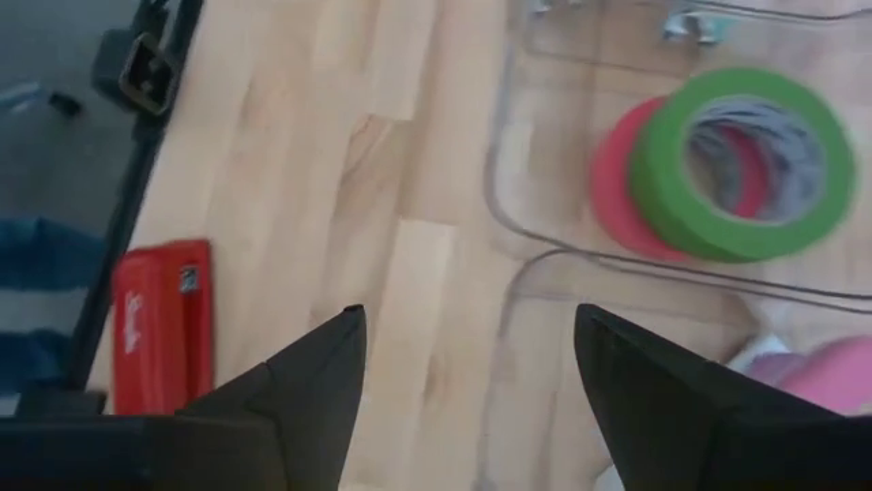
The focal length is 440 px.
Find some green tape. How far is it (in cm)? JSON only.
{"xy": [715, 236], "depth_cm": 25.2}
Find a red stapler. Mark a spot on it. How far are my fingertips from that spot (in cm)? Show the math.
Where the fingertips would meet: at (476, 323), depth ~ 10.9 cm
Red stapler: at (161, 281), depth ~ 27.3 cm
Ahead = object depth - fingertip depth = 27.3 - 10.9 = 16.4 cm
Right of the fingertips ~ -18.0 cm
Down from the fingertips ~ 0.2 cm
Straight-line distance = sqrt(ahead**2 + right**2 + down**2) = sqrt(16.4**2 + (-18.0)**2 + 0.2**2) = 24.4 cm
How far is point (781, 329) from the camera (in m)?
0.32
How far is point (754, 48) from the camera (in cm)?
36.0
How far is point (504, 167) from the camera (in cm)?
34.2
